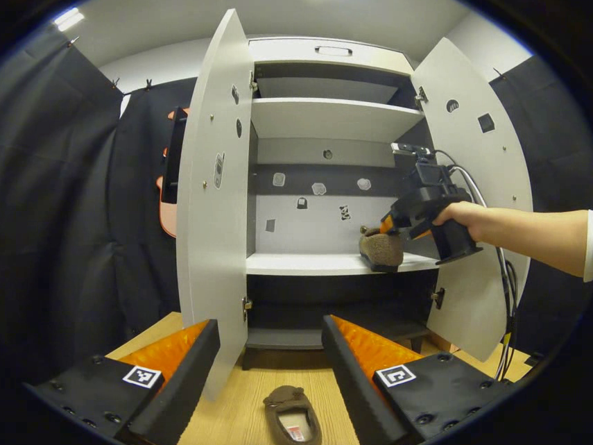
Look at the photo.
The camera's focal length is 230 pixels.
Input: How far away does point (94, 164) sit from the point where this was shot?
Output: It's about 62.5 cm away.
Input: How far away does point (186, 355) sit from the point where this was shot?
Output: It's about 9.0 cm away.
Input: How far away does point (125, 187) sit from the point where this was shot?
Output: It's about 78.5 cm away.
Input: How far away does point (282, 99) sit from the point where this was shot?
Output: It's about 51.9 cm away.
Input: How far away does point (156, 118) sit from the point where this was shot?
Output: It's about 85.3 cm away.
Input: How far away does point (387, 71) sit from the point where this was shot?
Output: It's about 50.7 cm away.
